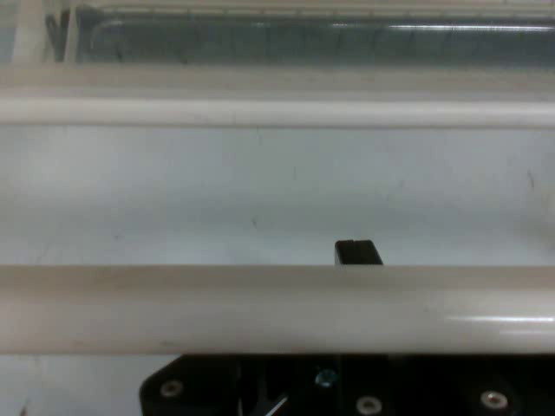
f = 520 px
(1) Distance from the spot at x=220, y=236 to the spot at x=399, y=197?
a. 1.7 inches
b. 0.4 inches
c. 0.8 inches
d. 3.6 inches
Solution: d
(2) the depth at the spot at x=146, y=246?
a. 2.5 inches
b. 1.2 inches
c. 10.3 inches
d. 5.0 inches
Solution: c
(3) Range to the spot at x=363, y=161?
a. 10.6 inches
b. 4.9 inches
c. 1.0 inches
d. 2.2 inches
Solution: a
